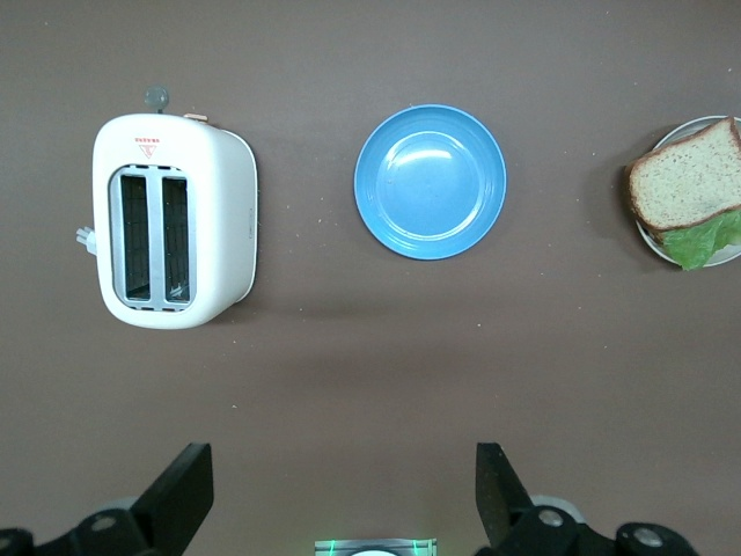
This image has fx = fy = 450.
Q1. what's the forward distance to the white toaster from the fingertips along the gripper's pointing direction
Use centimeters. A rough figure will do. Just the number.
A1. 33

Q2. Is the gripper more to the left than the white toaster is?
A2. no

Q3. vertical offset of the white toaster from the tool axis in the gripper's frame? Use centimeters. A rough figure will do. Just the number. Use signs: + is up.
A3. 8

